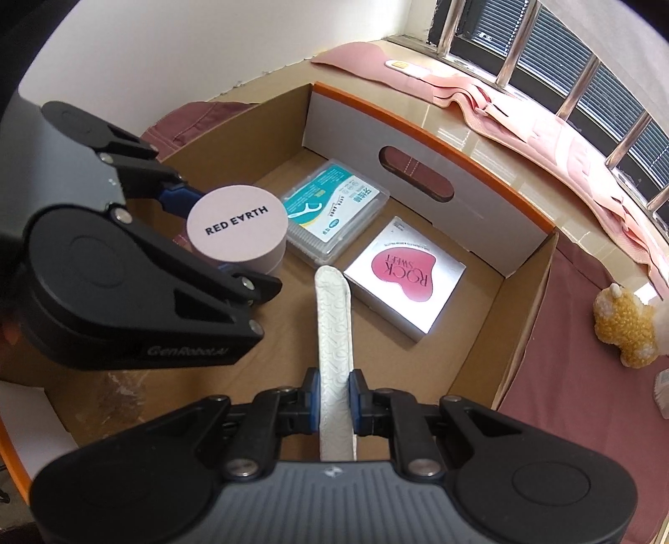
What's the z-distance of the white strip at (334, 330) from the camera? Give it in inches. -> Somewhere near 6.1in.
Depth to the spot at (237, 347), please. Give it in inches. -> Looks like 4.1in.
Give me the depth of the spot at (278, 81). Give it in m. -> Around 0.346m.
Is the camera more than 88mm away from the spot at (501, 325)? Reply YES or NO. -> YES
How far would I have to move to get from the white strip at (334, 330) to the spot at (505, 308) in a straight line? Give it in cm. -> roughly 12.5cm
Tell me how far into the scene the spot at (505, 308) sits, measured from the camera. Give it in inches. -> Around 7.6in.
